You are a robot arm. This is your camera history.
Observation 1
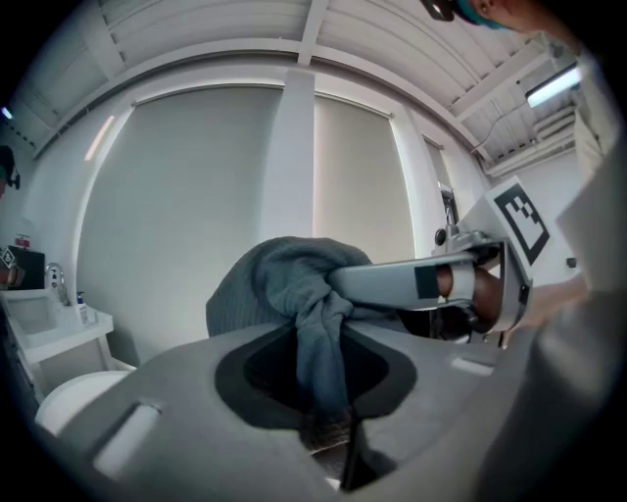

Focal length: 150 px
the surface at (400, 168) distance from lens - 98.4 centimetres
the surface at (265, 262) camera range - 11.1 centimetres
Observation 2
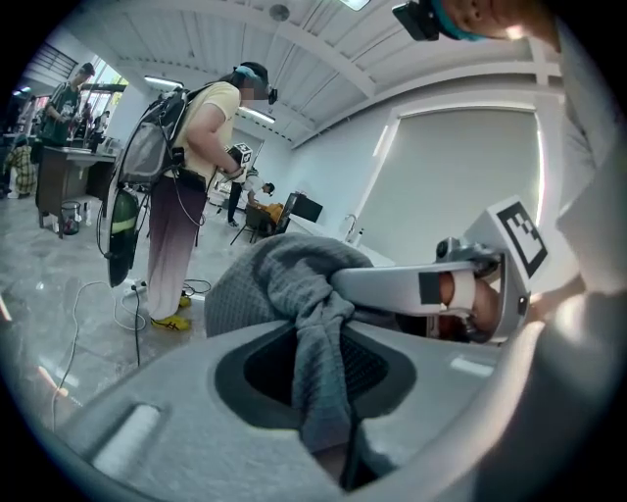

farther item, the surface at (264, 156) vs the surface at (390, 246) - The surface at (264, 156)
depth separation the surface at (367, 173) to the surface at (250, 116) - 174.0 centimetres
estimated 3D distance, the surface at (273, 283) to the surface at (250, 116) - 519.1 centimetres
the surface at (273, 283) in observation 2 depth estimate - 10.5 centimetres
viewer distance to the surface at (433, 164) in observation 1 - 117.2 centimetres
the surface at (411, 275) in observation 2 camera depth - 7.6 centimetres
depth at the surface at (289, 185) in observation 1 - 59.1 centimetres
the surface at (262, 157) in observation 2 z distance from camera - 382.8 centimetres
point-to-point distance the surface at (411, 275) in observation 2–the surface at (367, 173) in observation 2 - 173.9 centimetres
